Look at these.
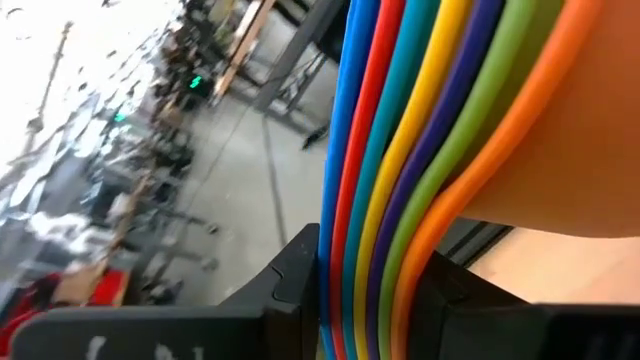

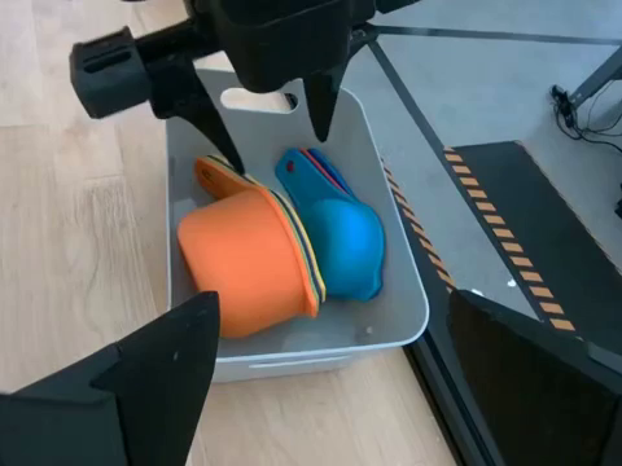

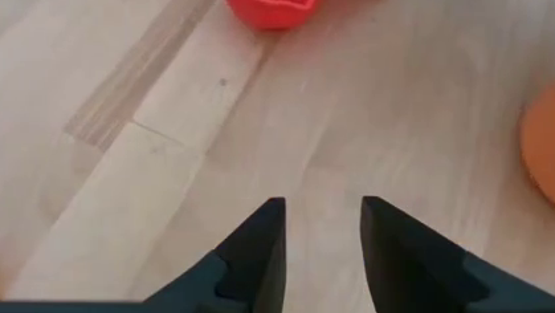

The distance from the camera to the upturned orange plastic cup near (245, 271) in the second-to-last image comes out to 23 cm.
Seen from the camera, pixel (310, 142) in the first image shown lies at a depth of 256 cm.
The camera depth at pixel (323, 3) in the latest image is 26 cm.
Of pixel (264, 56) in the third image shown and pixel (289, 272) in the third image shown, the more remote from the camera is pixel (264, 56) in the third image shown.
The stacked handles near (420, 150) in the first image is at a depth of 6 cm.
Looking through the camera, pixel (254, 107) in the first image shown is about 237 cm away.
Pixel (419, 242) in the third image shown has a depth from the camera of 8 cm.
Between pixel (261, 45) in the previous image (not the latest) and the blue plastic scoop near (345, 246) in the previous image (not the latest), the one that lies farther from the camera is the blue plastic scoop near (345, 246) in the previous image (not the latest).
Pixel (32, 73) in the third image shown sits 23 cm from the camera.
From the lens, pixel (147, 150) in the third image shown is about 21 cm away.
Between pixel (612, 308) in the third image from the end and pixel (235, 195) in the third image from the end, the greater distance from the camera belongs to pixel (235, 195) in the third image from the end.
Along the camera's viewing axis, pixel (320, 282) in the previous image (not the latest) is 25 cm out.
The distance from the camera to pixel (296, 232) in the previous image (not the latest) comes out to 23 cm.
